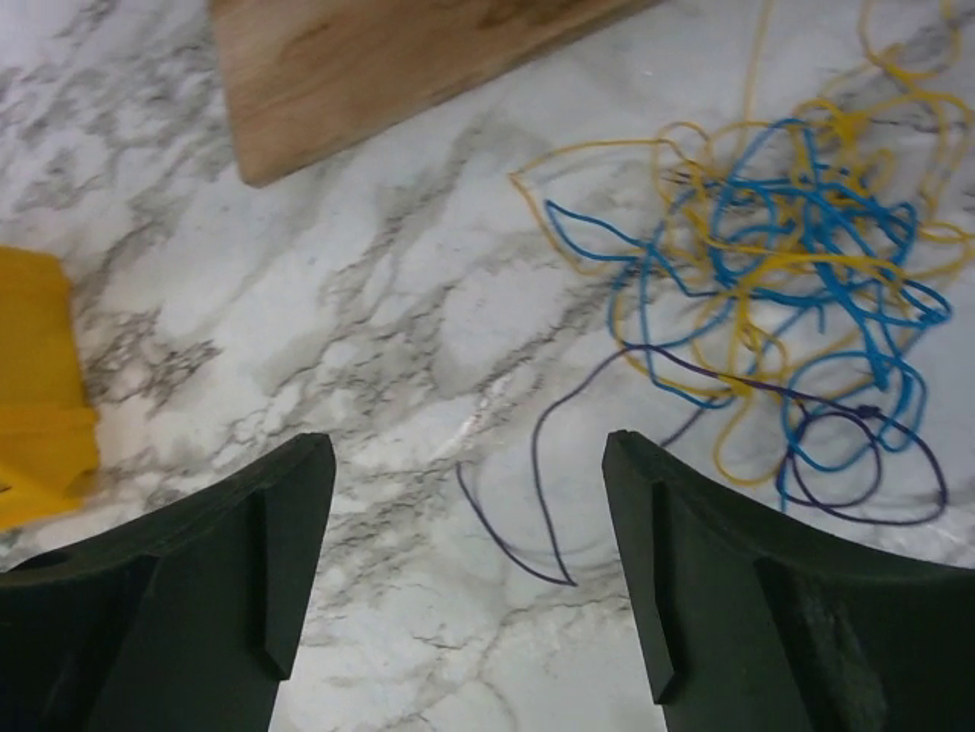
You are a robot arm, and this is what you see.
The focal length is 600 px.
<question>Does the extended centerline of the gripper come within 4 cm of the wooden board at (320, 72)?
A) Yes B) No</question>
<answer>B</answer>
<question>Lateral shift needed to align the end effector with the yellow bin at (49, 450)?
A) right 25.7 cm B) left 25.7 cm</question>
<answer>B</answer>
<question>How far forward is the wooden board, measured from the fingertips along where the gripper points?
A) 194.9 cm B) 47.4 cm C) 96.2 cm D) 23.4 cm</question>
<answer>D</answer>
